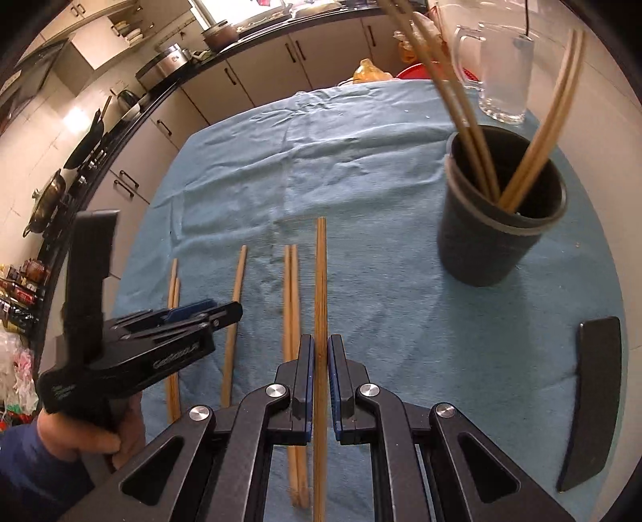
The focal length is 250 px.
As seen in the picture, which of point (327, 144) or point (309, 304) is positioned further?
point (327, 144)

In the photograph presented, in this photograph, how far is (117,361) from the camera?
0.293ft

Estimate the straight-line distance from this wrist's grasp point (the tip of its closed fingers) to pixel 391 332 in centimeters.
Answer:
7.9

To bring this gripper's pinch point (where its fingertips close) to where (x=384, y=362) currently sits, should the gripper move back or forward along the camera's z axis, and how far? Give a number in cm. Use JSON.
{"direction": "forward", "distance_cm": 4.6}

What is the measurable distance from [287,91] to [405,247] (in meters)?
1.39

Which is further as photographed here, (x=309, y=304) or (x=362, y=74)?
(x=362, y=74)

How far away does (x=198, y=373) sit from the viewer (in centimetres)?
21.7

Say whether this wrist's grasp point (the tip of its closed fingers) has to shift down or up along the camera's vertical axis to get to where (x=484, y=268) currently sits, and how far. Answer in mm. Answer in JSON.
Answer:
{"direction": "up", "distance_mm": 43}

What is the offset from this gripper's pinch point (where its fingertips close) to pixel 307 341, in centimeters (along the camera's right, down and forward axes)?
(-0.5, -0.7, -1.7)

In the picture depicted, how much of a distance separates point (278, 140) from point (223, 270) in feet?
0.71

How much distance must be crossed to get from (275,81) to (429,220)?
1372mm

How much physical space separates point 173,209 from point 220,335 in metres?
0.24

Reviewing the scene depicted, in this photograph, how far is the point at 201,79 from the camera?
0.97 m

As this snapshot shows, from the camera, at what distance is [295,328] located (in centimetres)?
20.5

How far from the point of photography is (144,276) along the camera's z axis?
0.30m

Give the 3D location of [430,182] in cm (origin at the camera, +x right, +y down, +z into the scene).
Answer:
(11.8, -9.9, 22.2)

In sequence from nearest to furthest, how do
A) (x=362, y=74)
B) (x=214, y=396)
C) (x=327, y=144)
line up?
(x=214, y=396) < (x=327, y=144) < (x=362, y=74)

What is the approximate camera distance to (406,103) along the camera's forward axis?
0.938 feet

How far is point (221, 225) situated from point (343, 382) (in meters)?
0.26

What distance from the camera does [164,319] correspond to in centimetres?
18.5

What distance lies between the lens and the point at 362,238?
0.726 ft

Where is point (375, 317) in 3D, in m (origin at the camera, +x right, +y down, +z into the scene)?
(0.047, 0.031, 0.191)

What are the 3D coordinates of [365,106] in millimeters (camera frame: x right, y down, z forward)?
(76, -263, 307)

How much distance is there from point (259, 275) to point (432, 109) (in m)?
0.33

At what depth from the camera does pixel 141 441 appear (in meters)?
0.12

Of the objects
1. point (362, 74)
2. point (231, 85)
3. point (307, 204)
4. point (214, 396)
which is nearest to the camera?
point (214, 396)

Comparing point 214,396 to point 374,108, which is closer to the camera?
point 214,396
